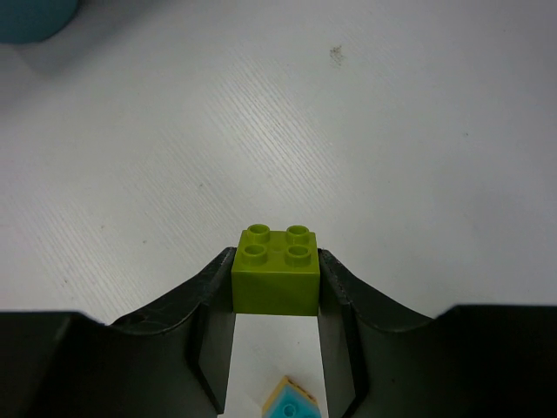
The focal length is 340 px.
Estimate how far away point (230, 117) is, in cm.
31.1
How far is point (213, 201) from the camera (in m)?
0.299
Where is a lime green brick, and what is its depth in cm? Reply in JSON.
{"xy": [275, 269], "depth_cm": 12.1}
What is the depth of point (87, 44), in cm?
32.3
